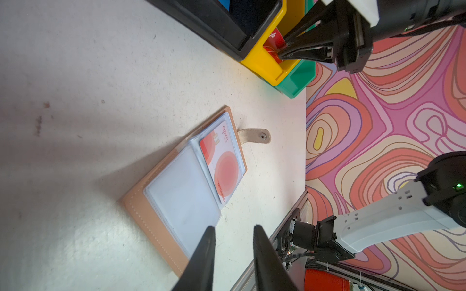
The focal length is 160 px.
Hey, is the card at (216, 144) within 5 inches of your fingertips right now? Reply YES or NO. YES
